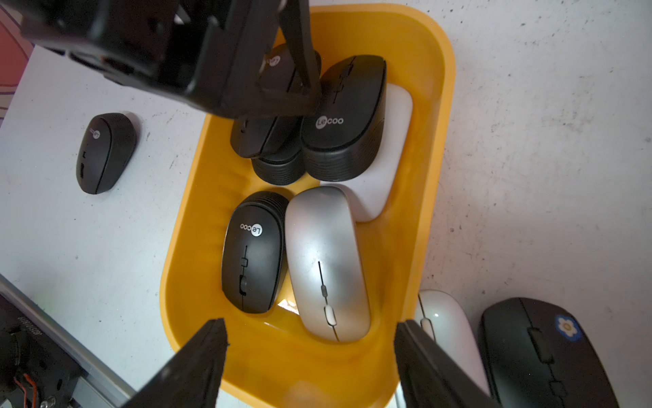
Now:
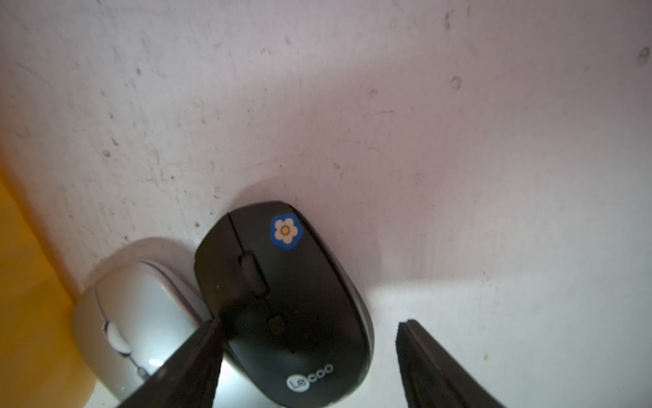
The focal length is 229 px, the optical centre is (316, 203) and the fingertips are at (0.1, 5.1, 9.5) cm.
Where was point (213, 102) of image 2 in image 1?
[531, 235]
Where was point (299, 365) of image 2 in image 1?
out of view
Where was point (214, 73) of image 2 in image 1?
[538, 222]
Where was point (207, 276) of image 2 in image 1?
[495, 330]
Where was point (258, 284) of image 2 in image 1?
[545, 353]
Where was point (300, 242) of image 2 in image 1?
[578, 340]
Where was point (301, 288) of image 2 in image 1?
[578, 373]
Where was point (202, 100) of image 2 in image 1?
[525, 231]
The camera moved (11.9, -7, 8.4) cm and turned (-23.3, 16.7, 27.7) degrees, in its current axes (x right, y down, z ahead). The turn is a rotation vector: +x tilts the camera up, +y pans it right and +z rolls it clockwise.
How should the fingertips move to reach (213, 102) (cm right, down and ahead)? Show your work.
Same point in image 1: (531, 235)
Lens distortion: small
Without the rotation = (531, 235) rotated by (23.3, -16.7, -27.7) degrees = (417, 65)
Parallax in x = 417 − 213 = 204 px
Pixels from centre = 417 − 316 = 101 px
Depth = (focal length × move right − pixels from centre × move ahead) ÷ parallax = (229 × 11.9 − 101 × 8.4) ÷ 204 = (2725.1 − 848.4) ÷ 204 = 1876.7 ÷ 204 = 9.2 cm
Right of the camera ≈ -4.1 cm
Down from the camera ≈ -3.8 cm
Offset = (right, down, depth) − fingertips = (-4.1, -3.8, 9.2) − (0.1, 5.1, 9.5) = (-4.2, -8.9, -0.3) cm
Is that point where the fingertips would close? no
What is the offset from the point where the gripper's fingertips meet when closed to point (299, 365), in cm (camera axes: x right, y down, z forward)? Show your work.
Same point in image 1: out of view, so can't triangulate
Depth ≈ 9.2 cm
Right of the camera ≈ -0.7 cm
Down from the camera ≈ 6.1 cm
Offset = (right, down, depth) − fingertips = (-0.7, 6.1, 9.2) − (0.1, 5.1, 9.5) = (-0.8, 1.0, -0.3) cm
Is that point where the fingertips would close? yes
